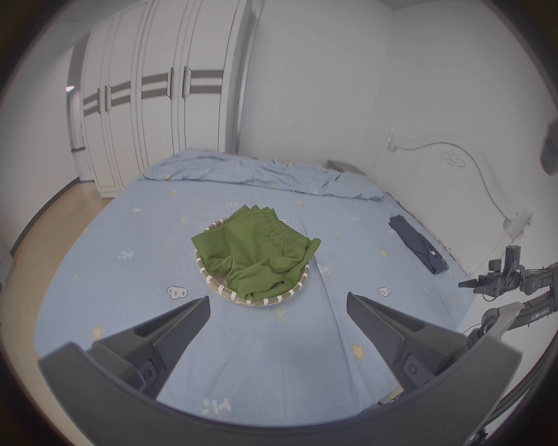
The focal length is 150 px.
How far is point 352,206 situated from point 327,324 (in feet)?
2.329

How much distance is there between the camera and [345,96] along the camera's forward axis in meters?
1.335

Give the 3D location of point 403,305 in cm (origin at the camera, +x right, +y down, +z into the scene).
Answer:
(40.6, 26.7, 36.3)

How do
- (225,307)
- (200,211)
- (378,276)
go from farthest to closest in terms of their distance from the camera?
(200,211) > (378,276) > (225,307)

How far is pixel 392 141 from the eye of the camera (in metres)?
1.183

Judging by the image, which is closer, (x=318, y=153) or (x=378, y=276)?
(x=378, y=276)

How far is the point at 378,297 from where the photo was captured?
15.08 inches

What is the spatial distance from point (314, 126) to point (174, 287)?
6.256ft

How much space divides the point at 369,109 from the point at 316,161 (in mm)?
1008

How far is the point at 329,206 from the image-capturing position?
2.566ft

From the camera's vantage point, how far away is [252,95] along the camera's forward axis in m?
1.258

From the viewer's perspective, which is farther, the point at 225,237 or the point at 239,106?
the point at 239,106

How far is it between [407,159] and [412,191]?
0.302 meters

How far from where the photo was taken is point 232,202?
0.636 m

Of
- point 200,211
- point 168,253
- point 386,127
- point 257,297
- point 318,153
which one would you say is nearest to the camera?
point 257,297

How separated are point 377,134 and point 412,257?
154.6 cm

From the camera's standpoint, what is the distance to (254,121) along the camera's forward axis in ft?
4.735

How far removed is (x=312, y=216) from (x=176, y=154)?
1028 mm

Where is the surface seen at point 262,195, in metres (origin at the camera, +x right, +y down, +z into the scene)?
(-0.080, -0.139, 0.739)

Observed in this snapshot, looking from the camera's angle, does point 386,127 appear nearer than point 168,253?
No

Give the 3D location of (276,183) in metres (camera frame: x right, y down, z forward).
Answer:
(-0.011, -0.227, 0.836)

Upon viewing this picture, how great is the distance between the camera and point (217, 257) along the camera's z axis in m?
0.333

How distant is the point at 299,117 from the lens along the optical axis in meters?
1.465
